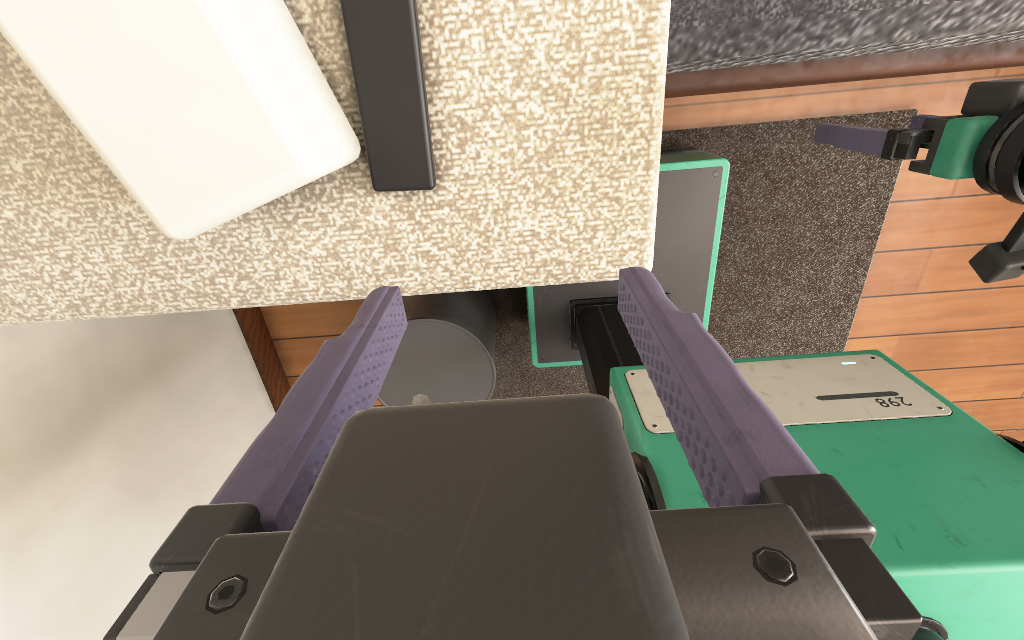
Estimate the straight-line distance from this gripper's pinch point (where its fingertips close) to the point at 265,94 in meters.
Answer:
0.194

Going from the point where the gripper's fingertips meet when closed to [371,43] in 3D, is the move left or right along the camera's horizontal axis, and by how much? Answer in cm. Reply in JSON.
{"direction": "left", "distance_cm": 9.6}

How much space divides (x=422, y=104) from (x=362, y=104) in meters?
0.043

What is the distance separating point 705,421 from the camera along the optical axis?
0.090 meters

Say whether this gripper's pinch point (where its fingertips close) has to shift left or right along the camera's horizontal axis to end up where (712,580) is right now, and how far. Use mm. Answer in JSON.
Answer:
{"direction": "right", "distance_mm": 24}

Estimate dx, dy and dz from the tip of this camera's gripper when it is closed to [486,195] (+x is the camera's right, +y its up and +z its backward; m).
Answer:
(-0.020, 0.094, -0.198)

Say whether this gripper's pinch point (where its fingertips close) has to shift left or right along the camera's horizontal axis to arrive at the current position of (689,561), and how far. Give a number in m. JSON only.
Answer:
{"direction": "right", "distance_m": 0.022}

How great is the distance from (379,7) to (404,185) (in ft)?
0.379

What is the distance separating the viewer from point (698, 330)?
0.120 m

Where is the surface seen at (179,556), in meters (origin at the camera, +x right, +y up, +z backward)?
(-0.052, -0.037, -0.069)

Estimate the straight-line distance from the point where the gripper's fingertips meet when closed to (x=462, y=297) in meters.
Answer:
0.894

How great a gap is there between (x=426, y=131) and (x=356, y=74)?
59mm

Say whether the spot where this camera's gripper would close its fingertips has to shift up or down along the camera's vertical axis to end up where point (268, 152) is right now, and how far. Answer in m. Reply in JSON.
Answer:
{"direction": "up", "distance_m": 0.088}

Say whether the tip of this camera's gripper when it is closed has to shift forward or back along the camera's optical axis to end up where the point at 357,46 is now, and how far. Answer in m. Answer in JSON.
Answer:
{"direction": "forward", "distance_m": 0.138}

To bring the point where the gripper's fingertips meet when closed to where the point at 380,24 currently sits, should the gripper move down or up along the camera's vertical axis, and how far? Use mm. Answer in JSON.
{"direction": "up", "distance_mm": 191}

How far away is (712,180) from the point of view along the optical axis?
0.838 meters

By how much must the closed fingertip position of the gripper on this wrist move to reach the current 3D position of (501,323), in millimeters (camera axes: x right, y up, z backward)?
(-28, -18, -1066)

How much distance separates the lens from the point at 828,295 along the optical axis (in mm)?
1194

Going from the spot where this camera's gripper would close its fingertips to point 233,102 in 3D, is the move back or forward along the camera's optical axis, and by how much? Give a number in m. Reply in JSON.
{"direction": "forward", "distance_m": 0.077}

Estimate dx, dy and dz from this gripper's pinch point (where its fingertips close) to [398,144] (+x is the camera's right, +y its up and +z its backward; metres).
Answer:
(-0.085, 0.124, -0.167)
